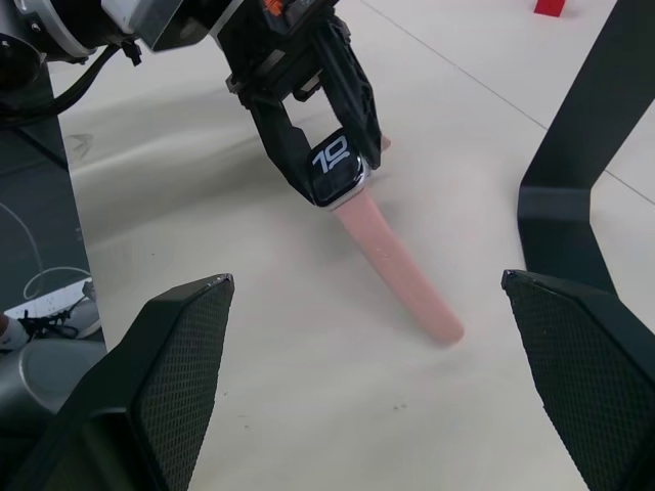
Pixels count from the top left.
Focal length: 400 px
* **farther from lens, the spot at pixel (337, 336) or the spot at pixel (565, 405):** the spot at pixel (337, 336)
* **est. distance the spot at pixel (141, 318) to the spot at pixel (481, 77):** 17.5 in
* **camera depth of the spot at pixel (624, 45):** 8.1 in
